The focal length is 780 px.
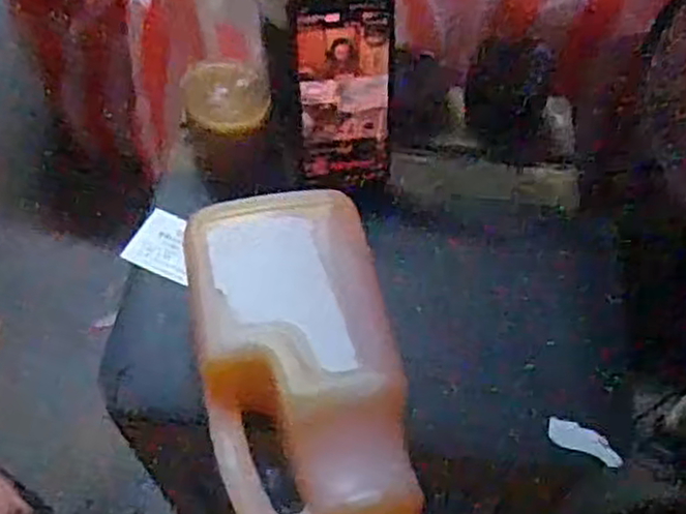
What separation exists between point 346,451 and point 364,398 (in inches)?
1.33

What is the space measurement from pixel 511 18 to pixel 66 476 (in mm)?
570

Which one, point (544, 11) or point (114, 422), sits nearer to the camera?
point (114, 422)

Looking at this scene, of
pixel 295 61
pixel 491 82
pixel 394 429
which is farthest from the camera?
pixel 491 82

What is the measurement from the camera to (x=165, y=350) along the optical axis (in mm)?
631

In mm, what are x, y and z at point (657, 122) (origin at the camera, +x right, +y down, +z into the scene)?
(263, -112, 660)

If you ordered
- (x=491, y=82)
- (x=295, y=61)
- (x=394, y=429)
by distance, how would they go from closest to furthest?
(x=394, y=429) → (x=295, y=61) → (x=491, y=82)

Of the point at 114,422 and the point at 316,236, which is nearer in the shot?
the point at 316,236

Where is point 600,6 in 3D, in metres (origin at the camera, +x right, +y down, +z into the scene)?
(0.239, -0.232, 0.735)

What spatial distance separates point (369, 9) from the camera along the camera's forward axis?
1.903 feet

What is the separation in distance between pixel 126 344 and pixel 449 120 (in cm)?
34.4

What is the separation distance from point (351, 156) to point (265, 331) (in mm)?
209

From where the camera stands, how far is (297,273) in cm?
51.1

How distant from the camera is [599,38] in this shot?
0.732 metres

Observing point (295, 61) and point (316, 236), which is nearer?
point (316, 236)

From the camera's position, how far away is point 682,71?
0.680 meters

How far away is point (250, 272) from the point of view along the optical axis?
51.0cm

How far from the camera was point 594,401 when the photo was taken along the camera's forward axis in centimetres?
57.9

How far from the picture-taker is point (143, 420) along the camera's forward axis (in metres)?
0.613

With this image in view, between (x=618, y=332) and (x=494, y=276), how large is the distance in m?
0.108

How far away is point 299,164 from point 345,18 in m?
0.124

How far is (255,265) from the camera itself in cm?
51.2

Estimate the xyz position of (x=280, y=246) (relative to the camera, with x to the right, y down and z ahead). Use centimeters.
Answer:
(-4.1, -0.7, 52.0)
